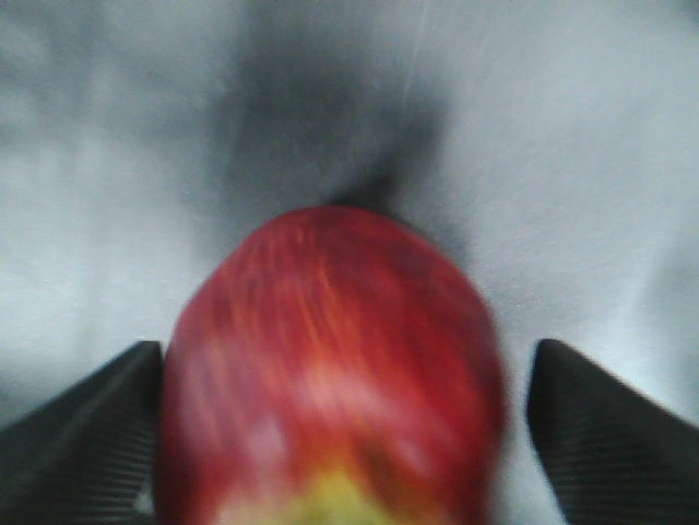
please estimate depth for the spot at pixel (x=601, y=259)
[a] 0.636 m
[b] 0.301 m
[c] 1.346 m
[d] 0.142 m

[d]

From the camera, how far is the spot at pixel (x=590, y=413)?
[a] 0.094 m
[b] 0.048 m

[a]

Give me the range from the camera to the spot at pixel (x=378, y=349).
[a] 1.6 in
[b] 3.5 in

[b]

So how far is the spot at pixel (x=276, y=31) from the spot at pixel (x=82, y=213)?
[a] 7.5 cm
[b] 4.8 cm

[a]

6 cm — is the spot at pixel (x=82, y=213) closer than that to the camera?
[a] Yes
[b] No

[b]

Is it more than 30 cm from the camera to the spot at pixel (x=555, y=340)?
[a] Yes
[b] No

[b]

